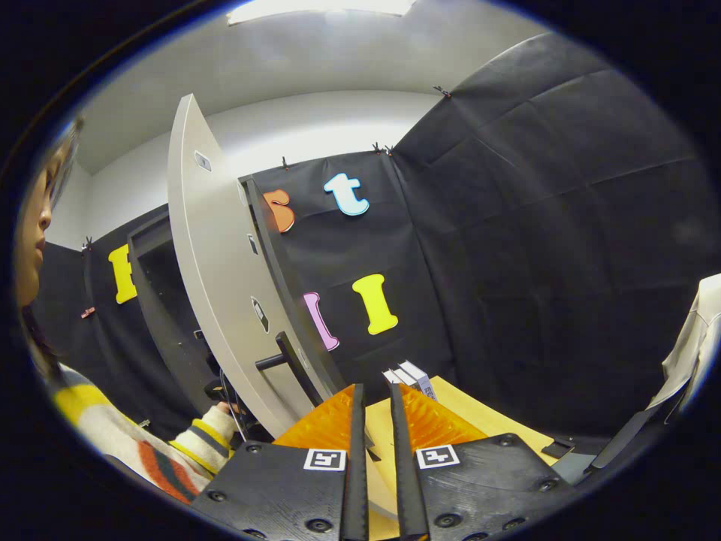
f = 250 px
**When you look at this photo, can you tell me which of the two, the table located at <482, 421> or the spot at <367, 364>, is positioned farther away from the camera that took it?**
spot at <367, 364>

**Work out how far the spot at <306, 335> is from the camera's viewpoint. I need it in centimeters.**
44.9

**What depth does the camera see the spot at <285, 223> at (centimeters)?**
102.7

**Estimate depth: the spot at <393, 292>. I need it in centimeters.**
108.9

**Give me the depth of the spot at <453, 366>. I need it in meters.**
1.087

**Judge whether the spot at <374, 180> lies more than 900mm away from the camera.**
Yes

